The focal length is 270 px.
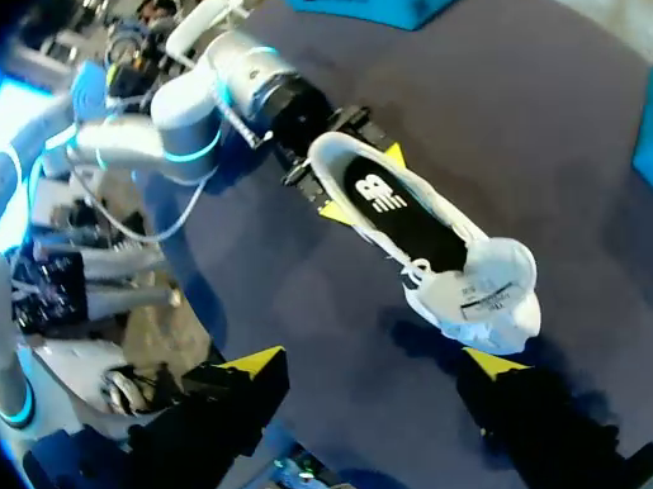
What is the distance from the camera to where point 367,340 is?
312 millimetres

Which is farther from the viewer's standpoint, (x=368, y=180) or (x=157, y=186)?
(x=157, y=186)

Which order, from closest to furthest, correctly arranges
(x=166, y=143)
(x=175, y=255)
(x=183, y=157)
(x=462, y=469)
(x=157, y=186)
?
(x=462, y=469)
(x=166, y=143)
(x=183, y=157)
(x=175, y=255)
(x=157, y=186)

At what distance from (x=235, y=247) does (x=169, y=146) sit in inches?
7.73

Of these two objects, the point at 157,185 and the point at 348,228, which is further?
the point at 157,185

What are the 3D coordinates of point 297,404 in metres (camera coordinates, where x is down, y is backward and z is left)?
(0.235, -0.344, 0.053)

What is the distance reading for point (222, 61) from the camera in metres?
0.296

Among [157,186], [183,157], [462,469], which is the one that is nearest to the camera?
[462,469]

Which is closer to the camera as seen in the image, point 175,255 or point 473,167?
point 473,167

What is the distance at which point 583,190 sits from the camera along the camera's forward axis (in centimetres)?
20.8

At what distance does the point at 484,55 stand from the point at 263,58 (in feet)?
1.066

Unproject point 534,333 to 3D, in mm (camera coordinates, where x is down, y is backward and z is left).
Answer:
(85, -185, -193)

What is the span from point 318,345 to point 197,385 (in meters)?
0.282

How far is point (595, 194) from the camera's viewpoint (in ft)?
0.653

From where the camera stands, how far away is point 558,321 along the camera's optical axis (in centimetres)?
21.1

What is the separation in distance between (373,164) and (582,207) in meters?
0.268

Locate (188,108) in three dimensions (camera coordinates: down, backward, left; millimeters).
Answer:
(-178, -288, 192)

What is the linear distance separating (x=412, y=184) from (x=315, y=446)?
0.391 metres

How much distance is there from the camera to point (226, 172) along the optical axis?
460mm

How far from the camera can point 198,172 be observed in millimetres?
386

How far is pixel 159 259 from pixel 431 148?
77.00 inches

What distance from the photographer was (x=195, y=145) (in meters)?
0.338

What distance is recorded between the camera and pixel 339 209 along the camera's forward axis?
285 millimetres
